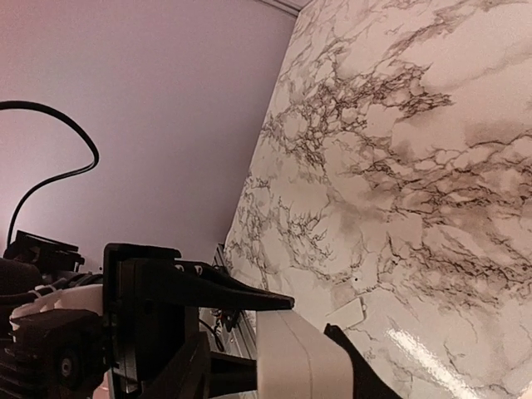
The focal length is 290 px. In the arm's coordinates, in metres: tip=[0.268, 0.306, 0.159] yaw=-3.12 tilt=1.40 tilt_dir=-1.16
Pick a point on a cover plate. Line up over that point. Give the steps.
Cover plate: pixel (348, 314)
Where the gripper would land: (468, 331)
Gap right in the image ≈ -0.119 m
Gap up in the image ≈ 0.055 m
Image right, in the arm's axes = (cos(yaw), sin(yaw)) = (cos(-3.12), sin(-3.12)) = (-1.000, -0.022)
Image up, in the arm's axes = (-sin(yaw), cos(yaw)) = (0.022, -1.000)
Move = gap right × image right + gap up × image up = -0.119 × (-1.000, -0.022) + 0.055 × (0.022, -1.000) = (0.120, -0.052) m
New position = tip + move = (0.268, 0.306) + (0.120, -0.052) = (0.388, 0.254) m
Length of the move = √(0.120² + (-0.052)²) = 0.131 m
Already lined up (within 0.02 m)? 0.131 ≥ 0.02, so no
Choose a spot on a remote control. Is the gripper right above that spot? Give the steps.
Remote control: pixel (307, 358)
Where the gripper would land: (468, 331)
Gap right in the image ≈ 0.031 m (as if seen from straight overhead; perspective puts the point's pixel left of the landing spot)
Gap up in the image ≈ -0.011 m
Image right, in the arm's axes = (cos(yaw), sin(yaw)) = (cos(-3.12), sin(-3.12)) = (-1.000, -0.022)
Image up, in the arm's axes = (-sin(yaw), cos(yaw)) = (0.022, -1.000)
Move = gap right × image right + gap up × image up = 0.031 × (-1.000, -0.022) + (-0.011) × (0.022, -1.000) = (-0.031, 0.010) m
New position = tip + move = (0.268, 0.306) + (-0.031, 0.010) = (0.237, 0.316) m
Length of the move = √((-0.031)² + 0.010²) = 0.033 m
Lined up (within 0.02 m)? 0.033 ≥ 0.02, so no
